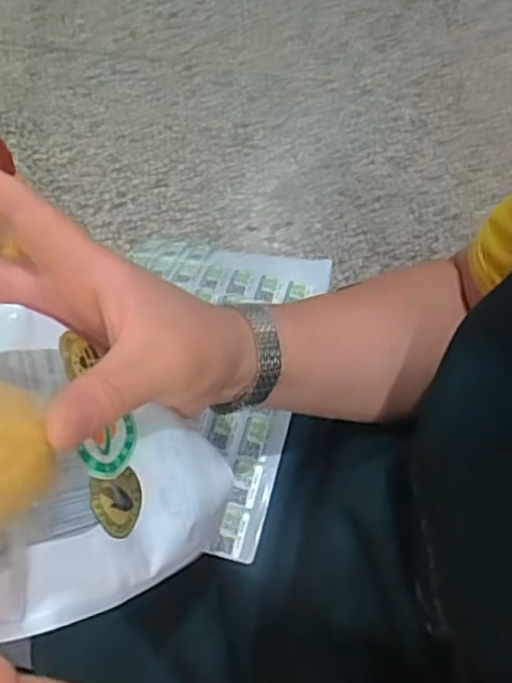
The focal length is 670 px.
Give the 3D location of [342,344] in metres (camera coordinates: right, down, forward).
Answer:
(0.044, 0.001, 0.341)

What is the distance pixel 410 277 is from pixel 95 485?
233 millimetres

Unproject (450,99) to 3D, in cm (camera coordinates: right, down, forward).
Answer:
(36.5, -45.5, 124.2)

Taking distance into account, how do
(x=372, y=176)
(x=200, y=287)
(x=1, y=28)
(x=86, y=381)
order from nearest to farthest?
1. (x=86, y=381)
2. (x=200, y=287)
3. (x=372, y=176)
4. (x=1, y=28)

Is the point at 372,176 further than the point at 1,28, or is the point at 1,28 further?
the point at 1,28

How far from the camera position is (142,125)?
3.818ft

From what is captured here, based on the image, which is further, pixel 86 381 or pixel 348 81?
pixel 348 81

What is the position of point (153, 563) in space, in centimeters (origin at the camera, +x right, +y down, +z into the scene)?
(-4.0, 8.6, 26.3)

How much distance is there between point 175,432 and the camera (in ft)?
0.930

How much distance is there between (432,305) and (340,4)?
1.203 m

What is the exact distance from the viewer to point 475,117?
122.8 cm

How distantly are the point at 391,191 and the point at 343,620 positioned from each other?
88.4cm

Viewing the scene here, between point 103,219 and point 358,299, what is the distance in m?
0.768

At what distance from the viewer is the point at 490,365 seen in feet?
0.905

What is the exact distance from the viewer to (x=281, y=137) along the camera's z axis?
117.2 centimetres

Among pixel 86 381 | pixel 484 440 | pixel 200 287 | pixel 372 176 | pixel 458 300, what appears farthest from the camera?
pixel 372 176

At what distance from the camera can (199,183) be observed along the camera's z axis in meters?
1.106

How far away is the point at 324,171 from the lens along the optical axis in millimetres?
1137

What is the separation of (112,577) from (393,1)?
1430 mm

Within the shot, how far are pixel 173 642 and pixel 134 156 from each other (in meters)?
0.911

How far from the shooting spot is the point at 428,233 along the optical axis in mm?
1088

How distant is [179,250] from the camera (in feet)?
1.617
